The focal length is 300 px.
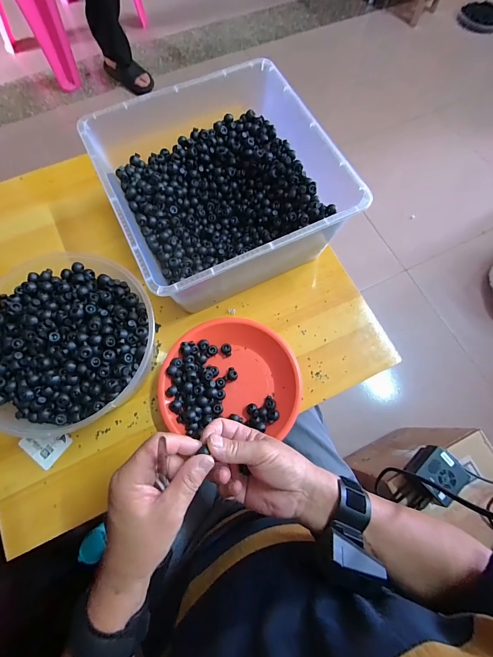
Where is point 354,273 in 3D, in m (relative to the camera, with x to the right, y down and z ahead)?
(0.378, -0.195, 1.068)

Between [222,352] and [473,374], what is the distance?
0.845 meters

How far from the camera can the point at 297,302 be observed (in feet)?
1.604

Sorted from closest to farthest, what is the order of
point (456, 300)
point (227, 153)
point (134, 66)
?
point (227, 153) → point (456, 300) → point (134, 66)

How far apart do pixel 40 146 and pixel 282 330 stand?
1.364 meters

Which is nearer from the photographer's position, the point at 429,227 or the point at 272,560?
the point at 272,560

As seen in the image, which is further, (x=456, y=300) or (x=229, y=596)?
(x=456, y=300)

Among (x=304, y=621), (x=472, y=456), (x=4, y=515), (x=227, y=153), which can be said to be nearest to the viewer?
(x=304, y=621)

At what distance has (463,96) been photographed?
1294mm

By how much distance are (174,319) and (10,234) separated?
0.325 meters

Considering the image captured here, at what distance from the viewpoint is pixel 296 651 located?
0.741 ft

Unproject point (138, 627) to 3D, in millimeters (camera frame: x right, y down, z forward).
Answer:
(-96, 267, 271)

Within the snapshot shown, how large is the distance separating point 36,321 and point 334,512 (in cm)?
40.6

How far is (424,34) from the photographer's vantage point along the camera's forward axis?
1.284 m

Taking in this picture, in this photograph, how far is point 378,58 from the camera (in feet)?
4.436

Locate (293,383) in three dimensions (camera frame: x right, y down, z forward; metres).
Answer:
(0.066, 0.078, 0.430)

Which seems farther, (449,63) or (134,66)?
(449,63)

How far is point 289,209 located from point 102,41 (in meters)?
1.232

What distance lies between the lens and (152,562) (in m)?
0.259

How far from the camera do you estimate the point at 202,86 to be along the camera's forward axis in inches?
17.46

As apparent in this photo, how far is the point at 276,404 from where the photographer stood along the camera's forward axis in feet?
1.425

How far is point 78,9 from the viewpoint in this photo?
134.0 cm

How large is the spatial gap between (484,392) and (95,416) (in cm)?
102.2
